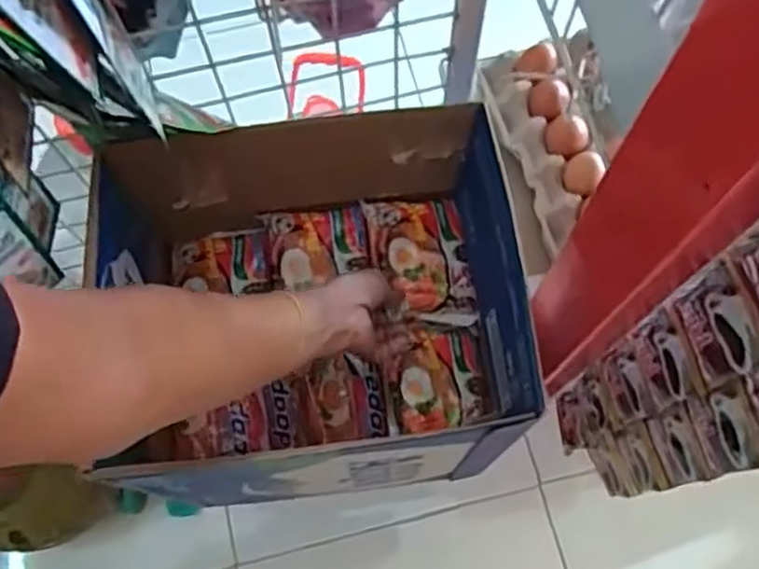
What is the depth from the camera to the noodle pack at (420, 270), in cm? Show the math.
Edges: (430, 200), (430, 323)
Physical size parallel to the image plane ≈ 12.3 cm
Size in pixels = 323 - 200 = 123 px
Focal length ≈ 730 px
Depth = focal length · physical size / size in pixels = 730 · 12.3 / 123 = 73.0 cm
